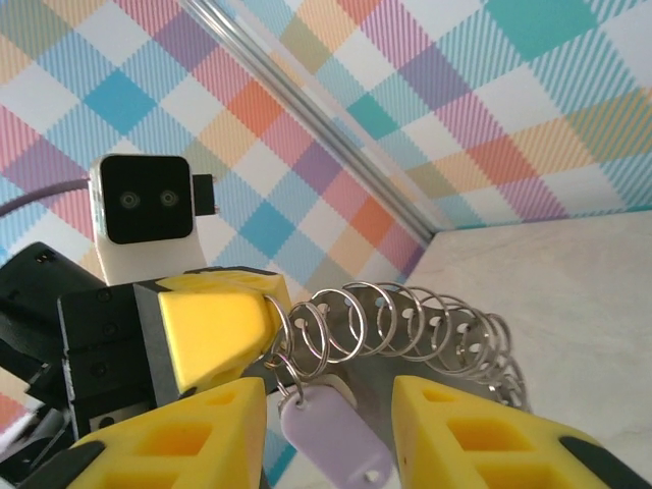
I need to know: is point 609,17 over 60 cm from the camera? no
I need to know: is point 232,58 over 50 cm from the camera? yes
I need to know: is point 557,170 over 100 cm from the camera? no
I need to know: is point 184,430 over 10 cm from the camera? no
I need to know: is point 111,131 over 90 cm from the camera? no
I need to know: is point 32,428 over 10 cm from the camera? yes
